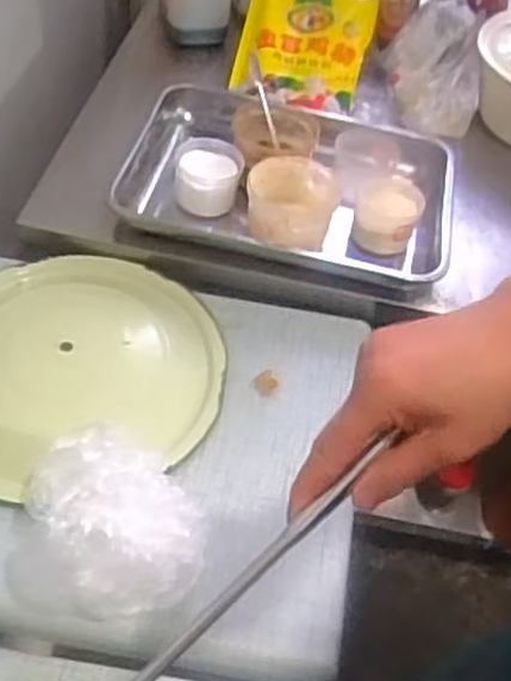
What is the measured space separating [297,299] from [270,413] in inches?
6.18

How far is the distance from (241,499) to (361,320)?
0.826 feet

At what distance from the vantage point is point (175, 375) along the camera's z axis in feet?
2.805

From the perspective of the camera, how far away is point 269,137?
1013mm

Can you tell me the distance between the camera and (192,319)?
2.982 ft

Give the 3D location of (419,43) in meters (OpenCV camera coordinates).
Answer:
(0.225, -0.407, 1.157)

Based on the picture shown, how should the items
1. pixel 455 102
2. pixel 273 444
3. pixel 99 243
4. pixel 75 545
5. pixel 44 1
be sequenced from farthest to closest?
pixel 44 1 → pixel 455 102 → pixel 99 243 → pixel 273 444 → pixel 75 545

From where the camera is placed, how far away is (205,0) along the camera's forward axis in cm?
115.2

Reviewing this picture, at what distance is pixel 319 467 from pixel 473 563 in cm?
116.9

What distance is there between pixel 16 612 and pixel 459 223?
654mm

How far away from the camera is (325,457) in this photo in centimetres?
41.9

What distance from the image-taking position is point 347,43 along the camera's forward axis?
1106mm

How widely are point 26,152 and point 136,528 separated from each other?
755mm

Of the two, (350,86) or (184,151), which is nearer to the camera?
(184,151)

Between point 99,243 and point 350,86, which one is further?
point 350,86

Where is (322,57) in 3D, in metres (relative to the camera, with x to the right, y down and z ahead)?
(0.087, -0.369, 1.104)

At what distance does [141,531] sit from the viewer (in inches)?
26.49

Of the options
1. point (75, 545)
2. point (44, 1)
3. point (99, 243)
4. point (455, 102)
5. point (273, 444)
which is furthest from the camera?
point (44, 1)

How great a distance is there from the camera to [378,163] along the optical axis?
1.045 meters

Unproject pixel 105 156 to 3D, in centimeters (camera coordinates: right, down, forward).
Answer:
(-18.2, -22.3, 103.1)

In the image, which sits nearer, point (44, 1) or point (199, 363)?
point (199, 363)

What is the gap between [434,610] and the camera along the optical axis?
4.723 feet

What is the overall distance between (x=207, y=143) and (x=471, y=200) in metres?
0.330
